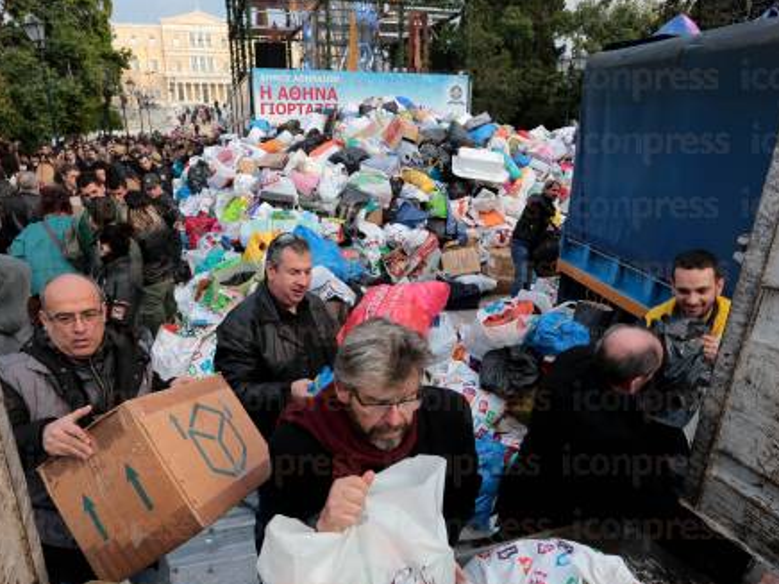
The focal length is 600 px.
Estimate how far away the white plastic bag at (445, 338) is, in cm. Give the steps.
Opposite edges: (443, 313), (443, 362)
Real size ~ 32.9 cm
Size in the image = 362 - 313 = 49 px
Distance from the camera = focal length * real size / size in the image = 600 * 32.9 / 49 = 402.9 cm
